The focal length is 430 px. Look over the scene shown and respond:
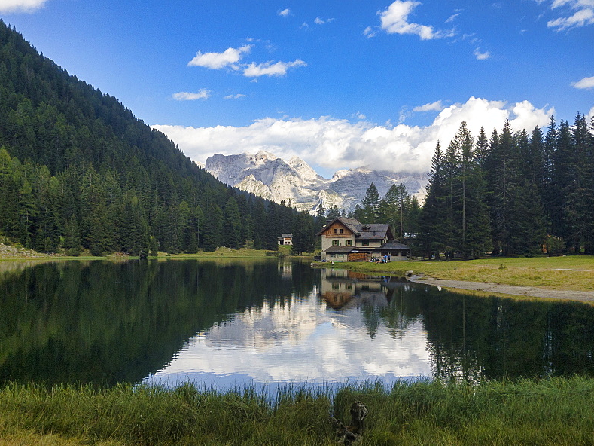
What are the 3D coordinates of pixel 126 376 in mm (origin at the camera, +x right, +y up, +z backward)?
(-6937, -6235, -17178)

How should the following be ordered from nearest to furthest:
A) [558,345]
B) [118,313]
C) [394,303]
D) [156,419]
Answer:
[156,419] → [558,345] → [118,313] → [394,303]

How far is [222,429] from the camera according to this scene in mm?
10100

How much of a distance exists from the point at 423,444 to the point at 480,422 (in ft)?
7.36

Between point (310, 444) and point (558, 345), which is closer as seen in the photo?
point (310, 444)

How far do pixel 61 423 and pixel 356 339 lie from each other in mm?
17868

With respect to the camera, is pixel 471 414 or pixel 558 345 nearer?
pixel 471 414

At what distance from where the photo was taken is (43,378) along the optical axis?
1628 centimetres

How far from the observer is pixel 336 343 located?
2421cm

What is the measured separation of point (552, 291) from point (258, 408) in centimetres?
3939

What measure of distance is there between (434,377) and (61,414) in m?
12.8

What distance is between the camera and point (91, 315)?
31102 mm

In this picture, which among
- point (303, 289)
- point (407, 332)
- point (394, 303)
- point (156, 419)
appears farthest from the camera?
point (303, 289)

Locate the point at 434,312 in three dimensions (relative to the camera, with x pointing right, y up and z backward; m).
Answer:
(10.89, -7.09, -33.67)

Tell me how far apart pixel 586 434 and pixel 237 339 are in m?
18.5

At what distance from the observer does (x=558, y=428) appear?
9532mm

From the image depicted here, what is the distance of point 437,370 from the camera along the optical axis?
18235mm

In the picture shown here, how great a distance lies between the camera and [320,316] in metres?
33.1

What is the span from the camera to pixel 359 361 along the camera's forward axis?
20.1 meters

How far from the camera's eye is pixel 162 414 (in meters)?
10.5

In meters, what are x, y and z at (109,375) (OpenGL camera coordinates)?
(-7.61, -6.20, -17.18)

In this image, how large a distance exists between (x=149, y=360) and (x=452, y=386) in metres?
13.5

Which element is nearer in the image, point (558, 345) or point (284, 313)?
point (558, 345)
